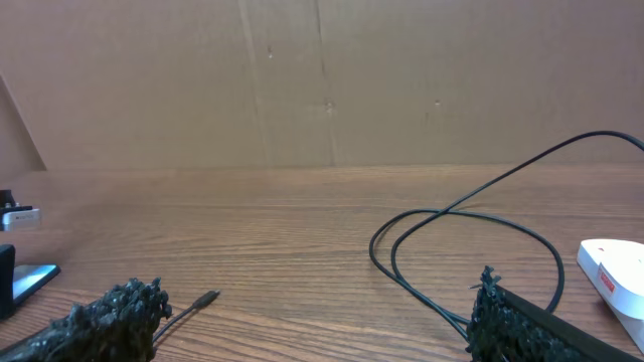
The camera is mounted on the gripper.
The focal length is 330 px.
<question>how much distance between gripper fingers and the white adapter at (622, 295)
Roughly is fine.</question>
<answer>0.29m</answer>
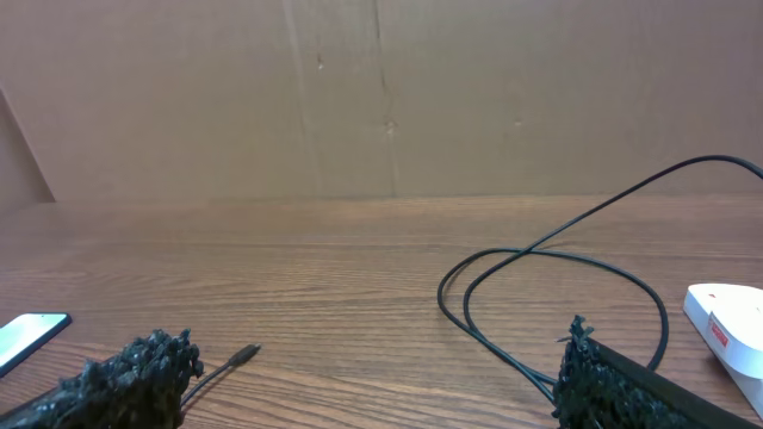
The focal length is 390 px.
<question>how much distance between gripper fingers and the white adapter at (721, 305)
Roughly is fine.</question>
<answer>0.35m</answer>
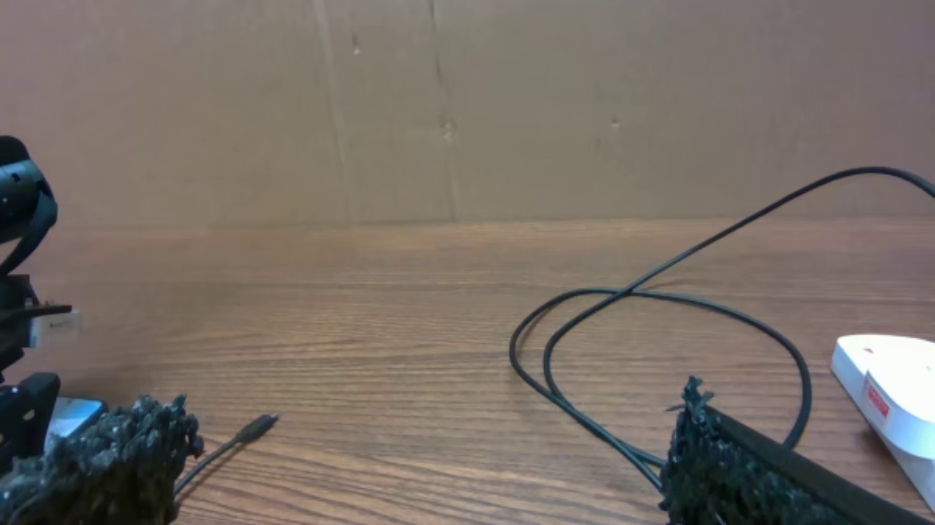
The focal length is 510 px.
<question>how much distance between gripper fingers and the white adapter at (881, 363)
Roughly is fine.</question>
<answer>0.35m</answer>
